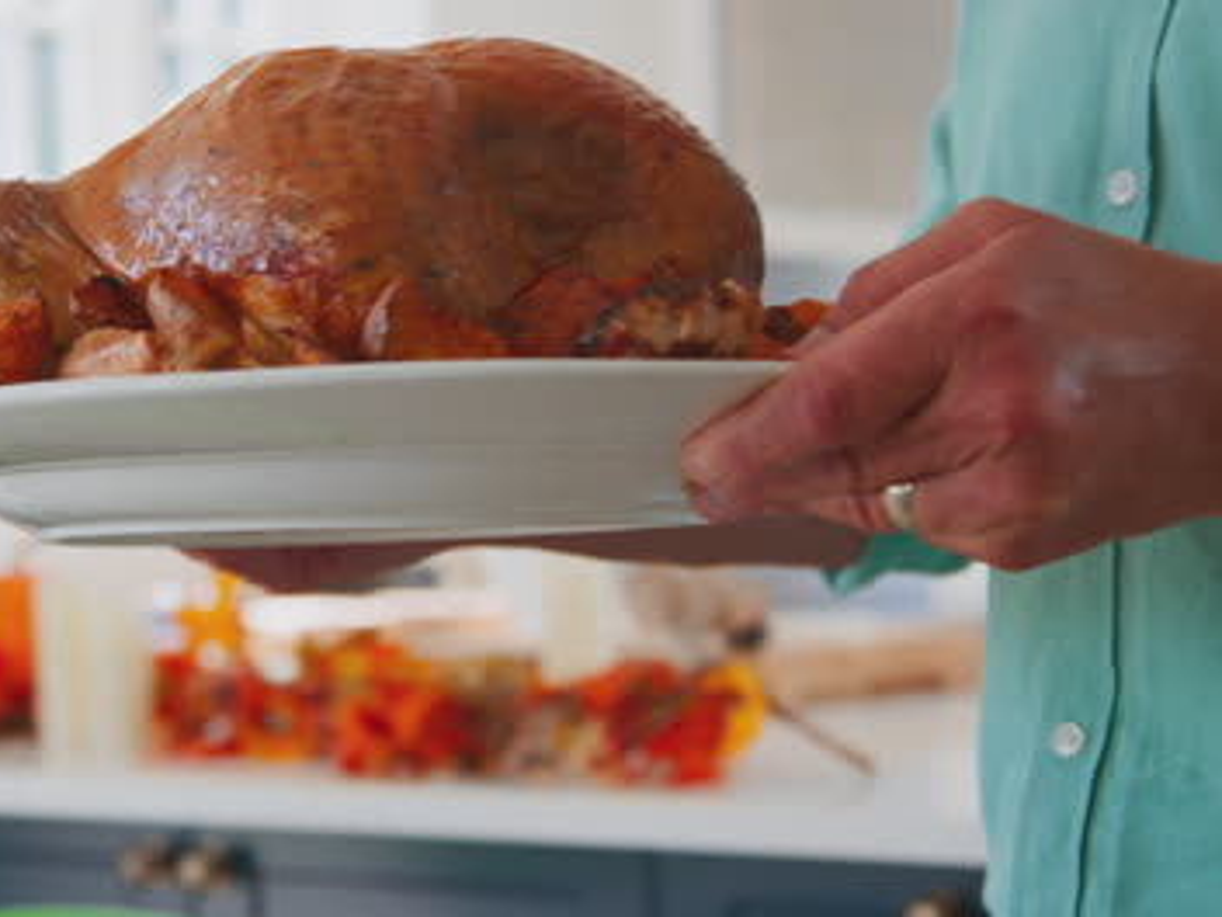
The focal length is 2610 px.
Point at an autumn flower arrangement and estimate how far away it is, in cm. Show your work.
Position in the image: (446, 713)
Opposite edges: (161, 692), (758, 727)
Span in the image = sqrt((758 - 161)**2 + (727 - 692)**2) = 598 px
Actual span ~ 48.7 cm
Depth = focal length * actual span / span in the image = 2610 * 48.7 / 598 = 212.6 cm
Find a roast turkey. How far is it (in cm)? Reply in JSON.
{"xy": [359, 227], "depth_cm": 104.1}
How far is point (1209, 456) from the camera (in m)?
1.019
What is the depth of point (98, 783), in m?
2.238
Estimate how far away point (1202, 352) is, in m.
1.003
